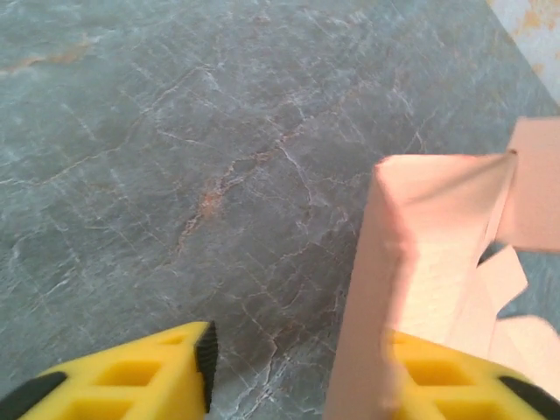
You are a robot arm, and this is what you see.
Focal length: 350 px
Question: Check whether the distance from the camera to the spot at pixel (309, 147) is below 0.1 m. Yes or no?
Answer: No.

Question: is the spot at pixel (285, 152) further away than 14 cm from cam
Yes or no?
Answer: Yes.

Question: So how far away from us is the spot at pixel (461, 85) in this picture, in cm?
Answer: That's 36.5 cm.

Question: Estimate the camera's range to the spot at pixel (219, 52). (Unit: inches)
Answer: Its depth is about 8.5 in.

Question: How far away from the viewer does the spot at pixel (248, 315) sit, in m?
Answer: I'd say 0.159 m.

